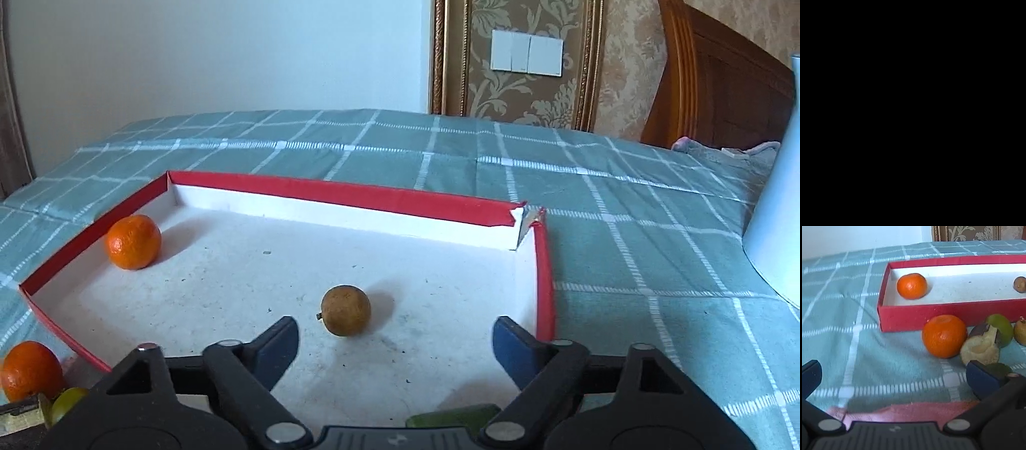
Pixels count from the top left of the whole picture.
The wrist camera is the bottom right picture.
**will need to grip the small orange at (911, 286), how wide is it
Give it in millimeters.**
About 46 mm.

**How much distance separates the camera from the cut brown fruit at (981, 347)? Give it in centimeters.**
Its depth is about 16.8 cm.

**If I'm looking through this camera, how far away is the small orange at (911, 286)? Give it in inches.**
Estimated at 12.0 in.

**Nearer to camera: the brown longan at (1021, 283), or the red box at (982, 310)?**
That's the red box.

